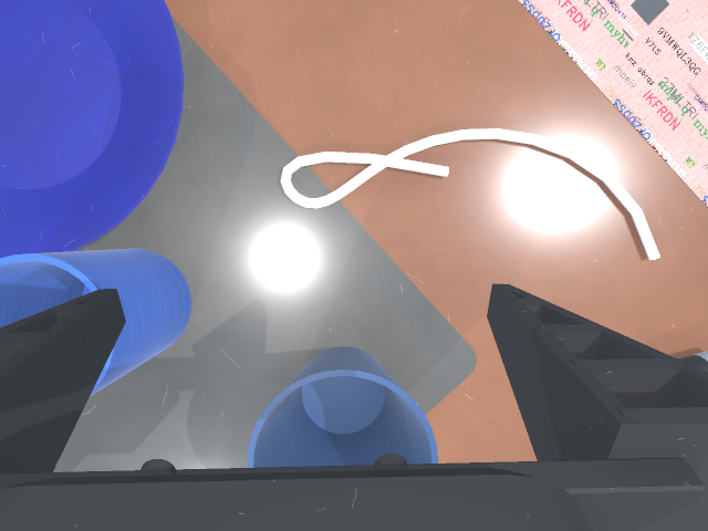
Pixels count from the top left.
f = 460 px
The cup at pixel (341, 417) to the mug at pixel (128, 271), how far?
~164 mm
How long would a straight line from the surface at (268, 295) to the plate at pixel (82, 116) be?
~165 mm
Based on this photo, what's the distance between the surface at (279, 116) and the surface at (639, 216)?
~247 mm
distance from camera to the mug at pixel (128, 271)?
~243 mm
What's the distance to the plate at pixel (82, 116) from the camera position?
~297 mm
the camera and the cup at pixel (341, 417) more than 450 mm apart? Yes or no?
no
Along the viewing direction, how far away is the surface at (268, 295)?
~310 mm
